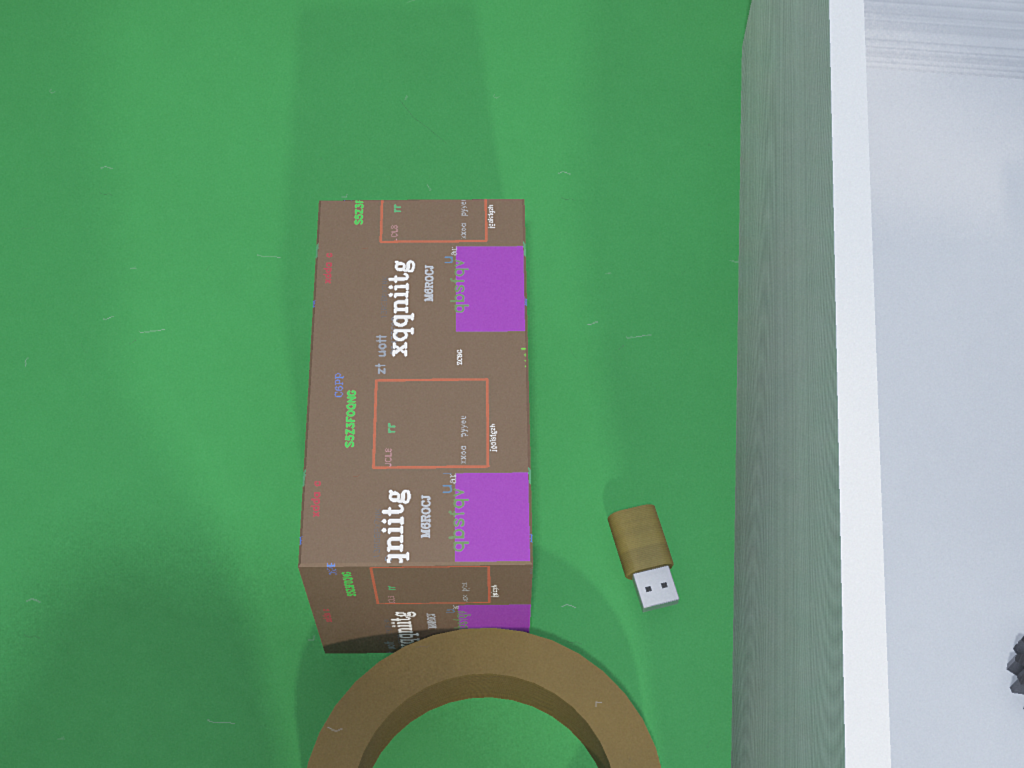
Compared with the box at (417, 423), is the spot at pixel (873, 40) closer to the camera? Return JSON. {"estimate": false}
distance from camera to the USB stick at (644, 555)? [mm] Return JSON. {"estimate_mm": 486}
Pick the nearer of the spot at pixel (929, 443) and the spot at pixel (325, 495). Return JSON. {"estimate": "spot at pixel (325, 495)"}
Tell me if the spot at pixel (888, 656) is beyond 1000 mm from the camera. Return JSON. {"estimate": false}
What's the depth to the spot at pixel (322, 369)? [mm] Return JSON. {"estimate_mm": 443}
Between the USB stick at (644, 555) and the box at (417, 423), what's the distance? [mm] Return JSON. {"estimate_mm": 97}
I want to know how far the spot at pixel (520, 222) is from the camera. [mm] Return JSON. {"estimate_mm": 468}
